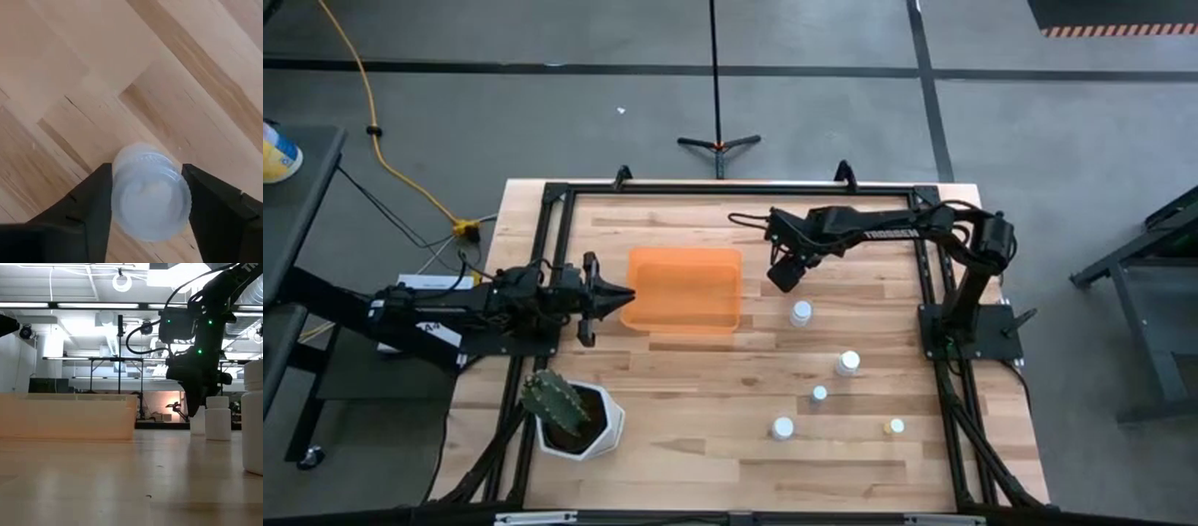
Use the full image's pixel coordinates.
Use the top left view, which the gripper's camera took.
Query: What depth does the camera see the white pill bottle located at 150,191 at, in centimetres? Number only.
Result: 8.8
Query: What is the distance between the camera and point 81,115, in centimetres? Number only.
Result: 14.4
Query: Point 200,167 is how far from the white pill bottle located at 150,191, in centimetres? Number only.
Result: 7.6
